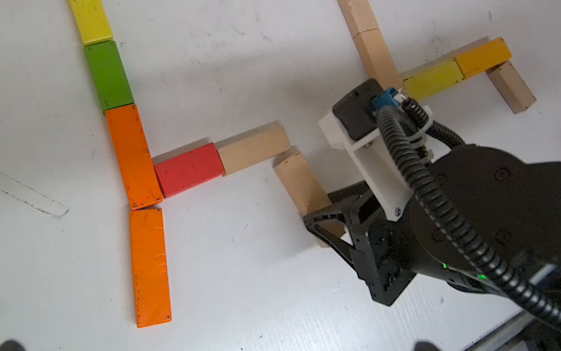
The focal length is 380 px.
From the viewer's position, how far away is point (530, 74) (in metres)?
0.562

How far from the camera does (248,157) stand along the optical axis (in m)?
0.371

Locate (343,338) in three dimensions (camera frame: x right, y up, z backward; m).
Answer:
(0.054, -0.141, -0.384)

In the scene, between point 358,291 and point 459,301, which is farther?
point 459,301

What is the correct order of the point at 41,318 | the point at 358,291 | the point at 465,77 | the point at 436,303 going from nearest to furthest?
the point at 41,318, the point at 358,291, the point at 436,303, the point at 465,77

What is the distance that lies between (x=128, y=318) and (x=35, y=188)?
0.129 m

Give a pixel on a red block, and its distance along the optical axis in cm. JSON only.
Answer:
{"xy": [188, 168], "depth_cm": 33.9}

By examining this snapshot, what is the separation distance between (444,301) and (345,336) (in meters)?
0.120

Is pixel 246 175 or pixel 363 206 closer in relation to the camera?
pixel 363 206

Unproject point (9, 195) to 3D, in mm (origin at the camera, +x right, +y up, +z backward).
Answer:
(-226, -16, -287)

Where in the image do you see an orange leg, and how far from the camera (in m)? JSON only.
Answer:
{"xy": [151, 268], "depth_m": 0.311}

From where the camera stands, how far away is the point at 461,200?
0.213 metres

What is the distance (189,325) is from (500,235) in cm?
24.2

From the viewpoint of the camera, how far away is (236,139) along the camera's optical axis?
0.377m

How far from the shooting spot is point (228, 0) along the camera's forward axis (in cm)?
40.1

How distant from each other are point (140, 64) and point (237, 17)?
118mm

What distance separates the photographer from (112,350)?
301 millimetres

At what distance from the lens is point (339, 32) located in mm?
451

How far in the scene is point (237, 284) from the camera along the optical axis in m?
0.352
